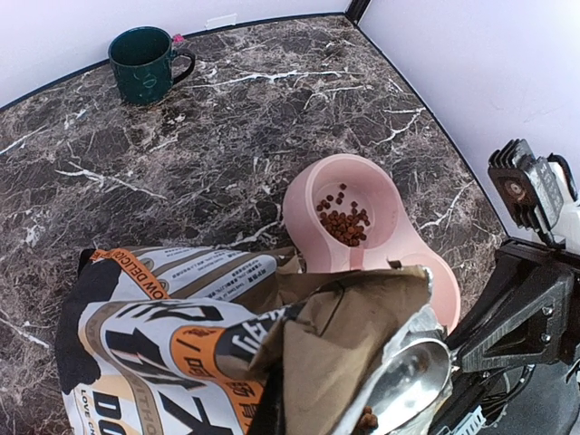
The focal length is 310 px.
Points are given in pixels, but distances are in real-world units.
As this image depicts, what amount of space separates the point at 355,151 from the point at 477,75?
0.323 metres

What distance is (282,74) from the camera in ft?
1.608

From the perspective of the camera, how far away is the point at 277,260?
22.4 centimetres

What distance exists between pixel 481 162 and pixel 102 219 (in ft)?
2.268

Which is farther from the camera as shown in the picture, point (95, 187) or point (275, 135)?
point (275, 135)

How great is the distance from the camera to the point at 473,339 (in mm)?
147

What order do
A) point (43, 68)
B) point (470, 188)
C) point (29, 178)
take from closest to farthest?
point (29, 178), point (43, 68), point (470, 188)

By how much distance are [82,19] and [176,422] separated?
53.3 centimetres

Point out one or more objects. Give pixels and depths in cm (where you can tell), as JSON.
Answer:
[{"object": "pink double bowl", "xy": [300, 194], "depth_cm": 37.1}, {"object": "spoon bowl", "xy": [411, 381]}]

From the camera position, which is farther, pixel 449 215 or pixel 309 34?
pixel 309 34

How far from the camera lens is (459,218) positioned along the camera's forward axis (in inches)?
18.93

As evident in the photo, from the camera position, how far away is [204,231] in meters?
0.372

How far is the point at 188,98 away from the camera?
0.431m

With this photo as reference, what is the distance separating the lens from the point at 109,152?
1.223 ft

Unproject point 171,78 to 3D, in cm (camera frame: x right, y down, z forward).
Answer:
(-16.5, -21.0, 41.4)

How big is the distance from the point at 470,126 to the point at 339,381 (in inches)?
25.97

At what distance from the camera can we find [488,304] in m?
0.157

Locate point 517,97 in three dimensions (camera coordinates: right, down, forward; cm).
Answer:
(43.6, -22.4, 43.1)
